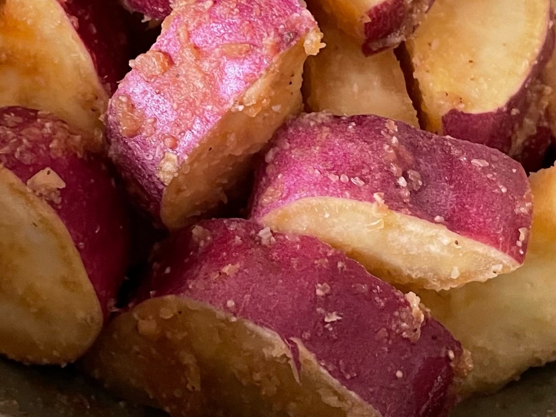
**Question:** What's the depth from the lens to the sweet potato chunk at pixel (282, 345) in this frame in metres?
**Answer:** 0.211

